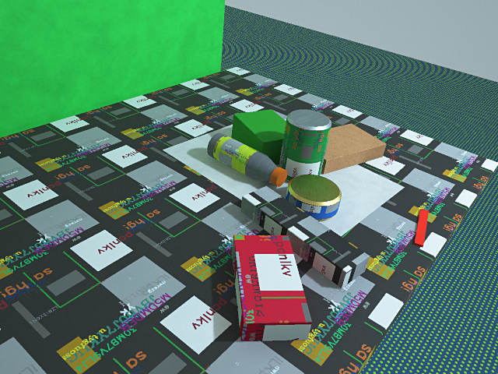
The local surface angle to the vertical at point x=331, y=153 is 90°.
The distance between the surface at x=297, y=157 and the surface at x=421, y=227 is 221 mm.
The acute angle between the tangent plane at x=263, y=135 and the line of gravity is 89°.
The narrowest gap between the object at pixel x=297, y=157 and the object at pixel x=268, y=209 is 73 mm.
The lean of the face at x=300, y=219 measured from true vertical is 90°.
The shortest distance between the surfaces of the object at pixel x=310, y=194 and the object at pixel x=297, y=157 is 13 mm.
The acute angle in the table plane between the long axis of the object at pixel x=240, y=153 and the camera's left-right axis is 40°.
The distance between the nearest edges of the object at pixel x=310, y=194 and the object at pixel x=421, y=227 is 120 mm.
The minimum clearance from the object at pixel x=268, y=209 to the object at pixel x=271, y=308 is 9 mm.
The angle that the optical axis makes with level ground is 33°.
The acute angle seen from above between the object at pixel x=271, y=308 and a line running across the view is 84°.
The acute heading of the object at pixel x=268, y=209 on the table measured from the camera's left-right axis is 48°.
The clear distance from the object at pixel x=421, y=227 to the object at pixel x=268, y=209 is 110 mm.
